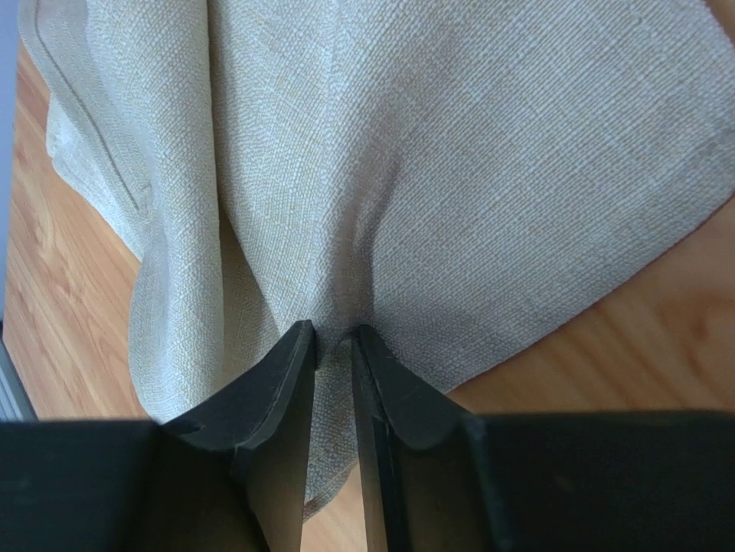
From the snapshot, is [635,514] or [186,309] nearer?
[635,514]

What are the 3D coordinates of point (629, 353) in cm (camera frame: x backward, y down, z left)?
(-10.7, 1.6, -5.5)

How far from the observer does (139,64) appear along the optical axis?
6.50 inches

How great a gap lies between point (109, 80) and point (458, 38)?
0.138 meters

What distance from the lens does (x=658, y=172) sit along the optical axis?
0.318 feet

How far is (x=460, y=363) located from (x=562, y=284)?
3.3 cm

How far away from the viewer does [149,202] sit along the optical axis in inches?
8.34

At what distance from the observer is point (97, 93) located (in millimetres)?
215

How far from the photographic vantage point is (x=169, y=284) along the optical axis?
176 mm

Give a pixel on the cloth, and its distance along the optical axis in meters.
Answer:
(429, 162), 0.124 meters

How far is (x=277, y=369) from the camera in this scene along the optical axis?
10.3 centimetres

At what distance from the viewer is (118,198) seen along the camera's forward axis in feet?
0.734

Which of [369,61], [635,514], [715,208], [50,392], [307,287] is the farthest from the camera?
[50,392]

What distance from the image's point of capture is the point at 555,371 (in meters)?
0.117

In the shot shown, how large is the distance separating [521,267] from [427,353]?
0.115ft

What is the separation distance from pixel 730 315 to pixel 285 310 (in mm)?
116

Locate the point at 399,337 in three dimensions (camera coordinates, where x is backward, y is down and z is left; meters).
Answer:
(-0.138, 0.017, -0.009)

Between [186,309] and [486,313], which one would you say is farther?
[186,309]
